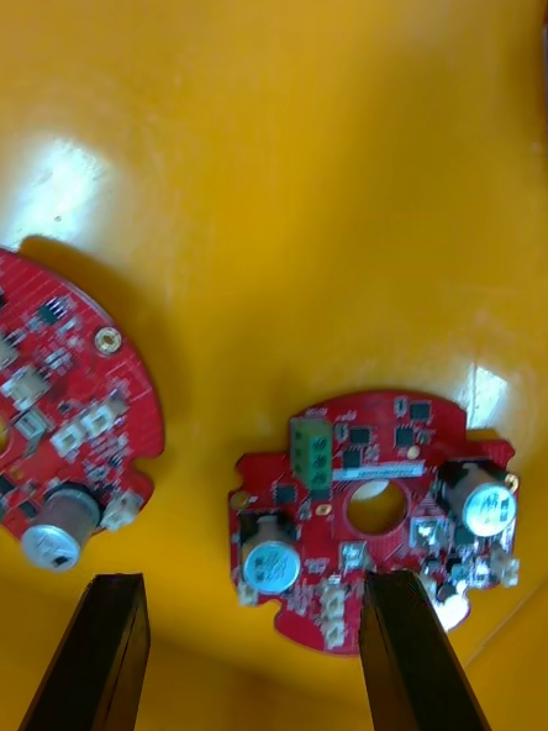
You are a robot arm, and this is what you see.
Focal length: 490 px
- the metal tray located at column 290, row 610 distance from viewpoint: Metal tray not found.
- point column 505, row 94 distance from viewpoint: 0.119 m.
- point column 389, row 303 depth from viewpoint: 0.136 m.
